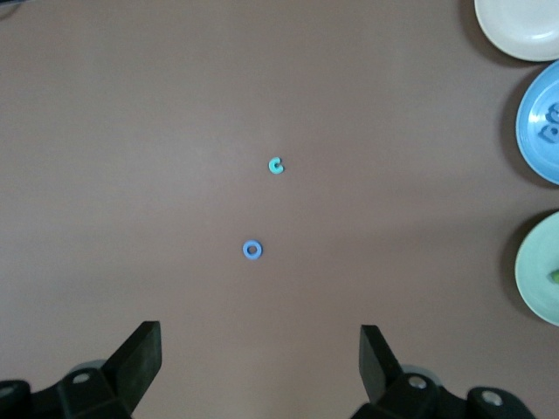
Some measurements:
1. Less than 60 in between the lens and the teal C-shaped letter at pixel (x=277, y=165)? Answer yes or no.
yes
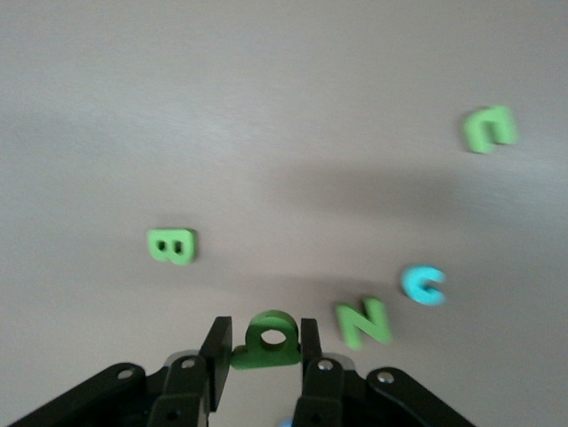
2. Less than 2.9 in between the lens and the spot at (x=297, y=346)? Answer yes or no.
no
